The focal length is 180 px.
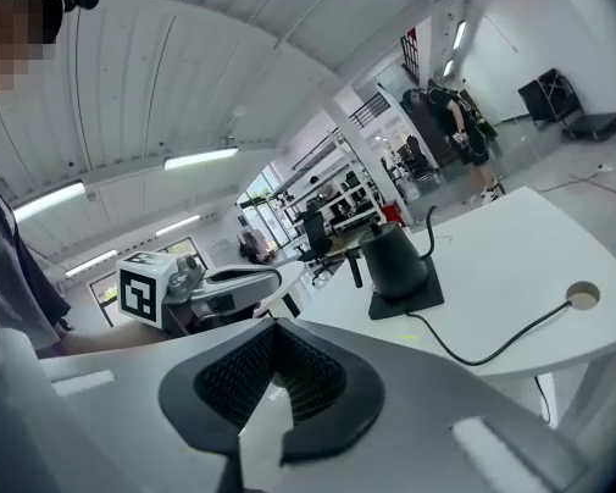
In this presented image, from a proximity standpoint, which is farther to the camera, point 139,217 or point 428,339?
point 139,217

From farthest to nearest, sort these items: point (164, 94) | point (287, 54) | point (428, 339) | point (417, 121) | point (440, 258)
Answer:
1. point (417, 121)
2. point (287, 54)
3. point (164, 94)
4. point (440, 258)
5. point (428, 339)

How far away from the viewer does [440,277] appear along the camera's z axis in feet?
1.389

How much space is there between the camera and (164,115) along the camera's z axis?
1.325 m

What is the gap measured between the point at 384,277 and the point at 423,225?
2.675 m

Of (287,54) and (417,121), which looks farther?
(417,121)

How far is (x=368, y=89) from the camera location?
590.7 centimetres

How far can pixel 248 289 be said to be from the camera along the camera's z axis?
0.198 metres

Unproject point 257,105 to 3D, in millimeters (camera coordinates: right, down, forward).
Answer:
(-683, -2098, 2202)

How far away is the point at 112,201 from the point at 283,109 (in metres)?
3.297

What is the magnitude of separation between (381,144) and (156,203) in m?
7.777

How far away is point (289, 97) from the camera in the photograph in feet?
7.970

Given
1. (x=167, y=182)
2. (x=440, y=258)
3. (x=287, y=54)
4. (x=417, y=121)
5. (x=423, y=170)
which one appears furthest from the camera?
(x=423, y=170)

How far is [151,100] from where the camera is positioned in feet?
3.482

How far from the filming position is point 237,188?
4.442 m

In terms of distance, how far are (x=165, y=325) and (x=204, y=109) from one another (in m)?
2.553

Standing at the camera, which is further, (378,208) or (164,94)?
(378,208)

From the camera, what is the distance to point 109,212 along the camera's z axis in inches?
77.52

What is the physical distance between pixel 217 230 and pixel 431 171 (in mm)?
6100

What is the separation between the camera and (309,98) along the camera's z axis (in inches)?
108.57

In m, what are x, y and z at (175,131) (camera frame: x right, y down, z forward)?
(-1.627, -1.431, 1.649)

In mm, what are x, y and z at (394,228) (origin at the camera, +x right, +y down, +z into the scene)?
(190, -36, 394)

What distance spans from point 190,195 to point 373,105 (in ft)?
24.568
